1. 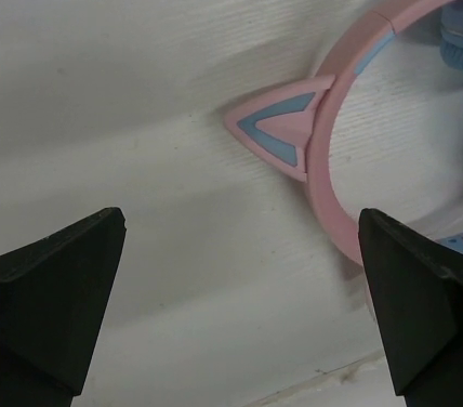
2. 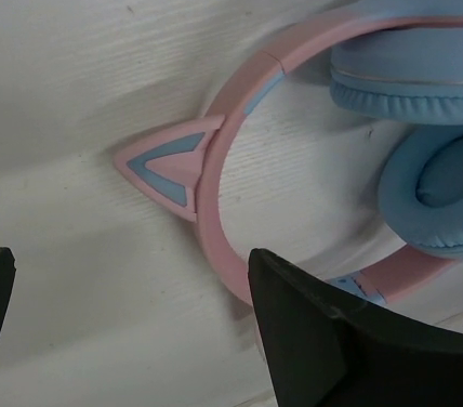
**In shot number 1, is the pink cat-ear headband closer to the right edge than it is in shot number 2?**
yes

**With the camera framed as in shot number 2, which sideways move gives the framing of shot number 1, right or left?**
left

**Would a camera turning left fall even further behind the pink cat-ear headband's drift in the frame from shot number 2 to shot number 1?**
yes

